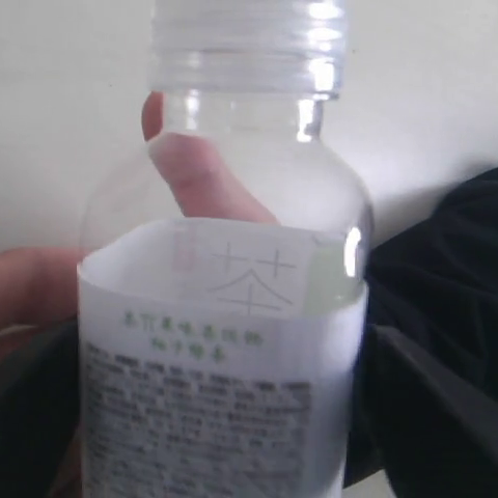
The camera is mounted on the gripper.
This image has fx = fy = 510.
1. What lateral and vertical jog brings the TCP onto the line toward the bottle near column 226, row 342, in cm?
0.1 to the left, then 2.1 up
